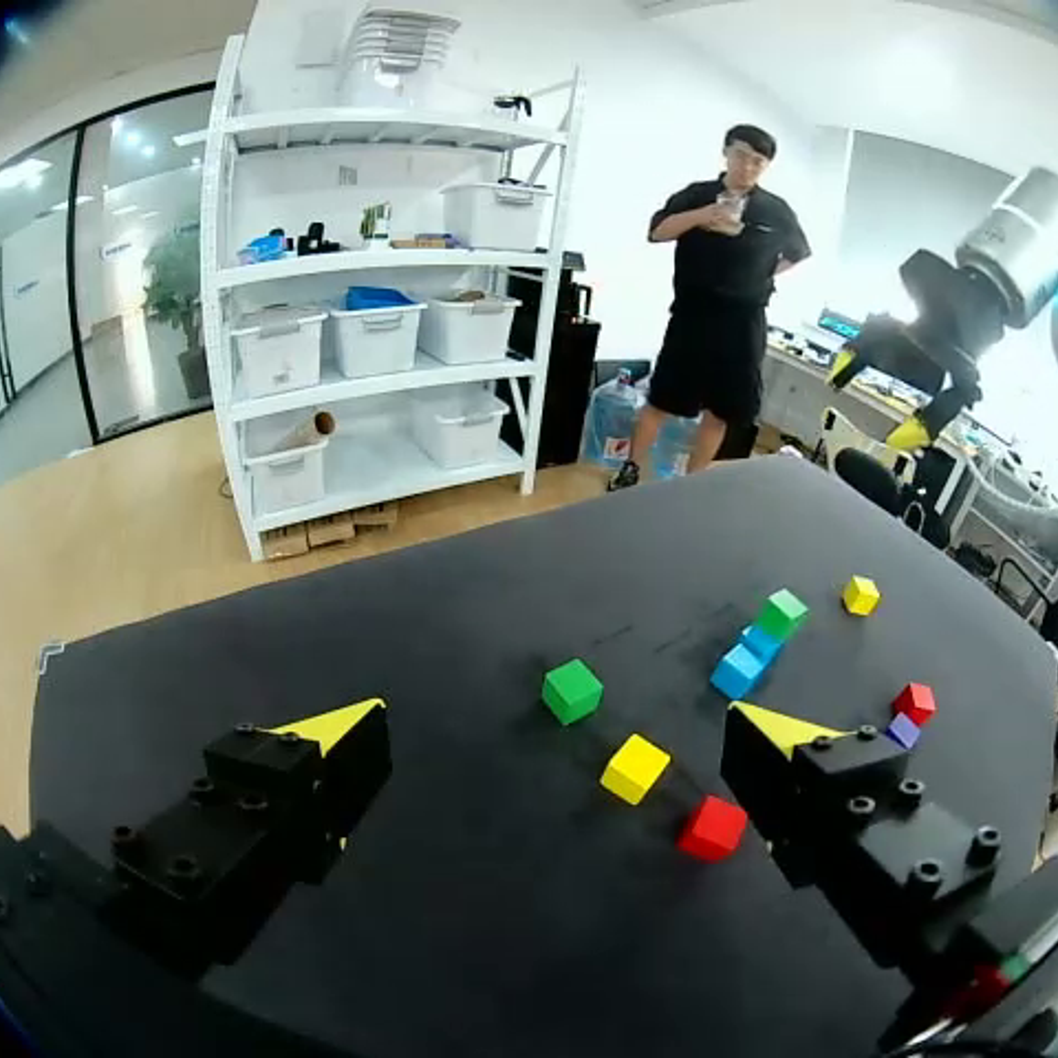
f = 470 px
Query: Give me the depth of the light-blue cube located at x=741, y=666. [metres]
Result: Approximately 0.334 metres.
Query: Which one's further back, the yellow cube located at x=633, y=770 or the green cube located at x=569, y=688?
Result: The farther one is the green cube.
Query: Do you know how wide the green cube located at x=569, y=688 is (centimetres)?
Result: Roughly 3.9 centimetres.
